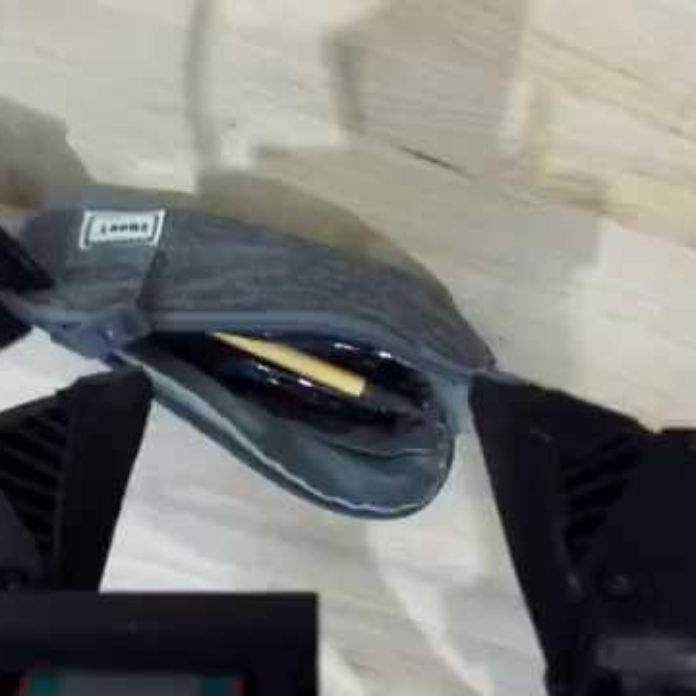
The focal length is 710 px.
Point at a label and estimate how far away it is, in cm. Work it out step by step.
Location: (111, 225)
Edge pixels: (82, 230), (161, 230)
Apparent size = 161 − 82 = 79 px
Actual size ≈ 3.6 cm
Distance from the camera = focal length × actual size ÷ apparent size = 710 × 3.6 ÷ 79 = 32.4 cm
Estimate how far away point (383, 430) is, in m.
0.360
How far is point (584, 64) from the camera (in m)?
0.309
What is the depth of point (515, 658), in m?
0.473
